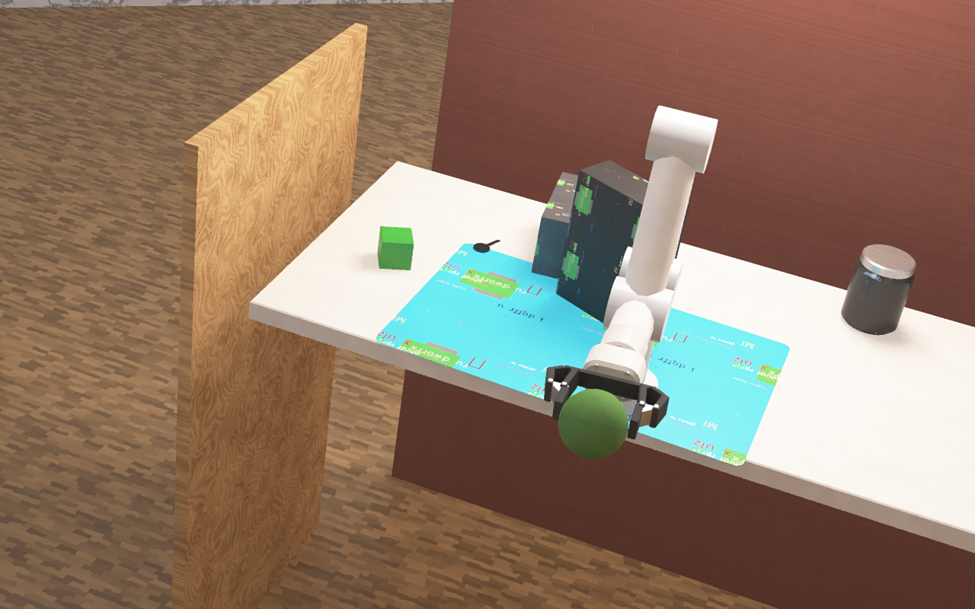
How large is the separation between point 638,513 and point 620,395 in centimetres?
126.0

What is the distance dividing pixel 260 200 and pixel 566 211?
437 mm

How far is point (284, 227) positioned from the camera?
82.51 inches

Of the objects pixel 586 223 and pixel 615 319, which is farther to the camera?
pixel 586 223

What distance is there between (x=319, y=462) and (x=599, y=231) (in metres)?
0.953

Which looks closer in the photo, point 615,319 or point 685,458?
point 615,319

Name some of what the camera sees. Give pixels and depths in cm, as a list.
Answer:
- jar [878, 289]: 195.3 cm
- key [484, 247]: 204.9 cm

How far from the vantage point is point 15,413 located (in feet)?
9.416

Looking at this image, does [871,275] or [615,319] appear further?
[871,275]

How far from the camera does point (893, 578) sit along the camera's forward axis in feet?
8.423

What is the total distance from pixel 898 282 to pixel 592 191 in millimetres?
461

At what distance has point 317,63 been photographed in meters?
2.030

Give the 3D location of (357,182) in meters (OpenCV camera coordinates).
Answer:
(-0.372, -0.350, 3.964)

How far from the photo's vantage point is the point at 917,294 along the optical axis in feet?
7.527

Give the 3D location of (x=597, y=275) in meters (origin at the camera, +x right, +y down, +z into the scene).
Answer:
(0.151, -0.039, 1.899)

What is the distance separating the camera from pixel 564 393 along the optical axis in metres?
1.445

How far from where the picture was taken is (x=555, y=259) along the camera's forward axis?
6.527ft

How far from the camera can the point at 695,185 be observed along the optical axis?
2.338m
